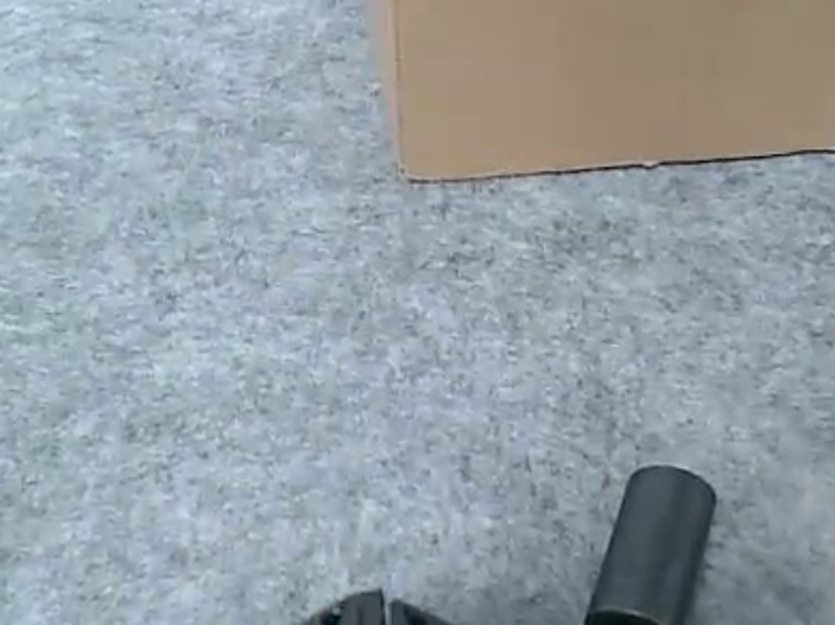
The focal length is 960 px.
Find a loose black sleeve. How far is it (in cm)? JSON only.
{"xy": [654, 561], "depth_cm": 18.0}
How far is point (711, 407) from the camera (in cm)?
21.8
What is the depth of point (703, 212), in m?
0.25
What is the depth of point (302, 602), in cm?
19.2
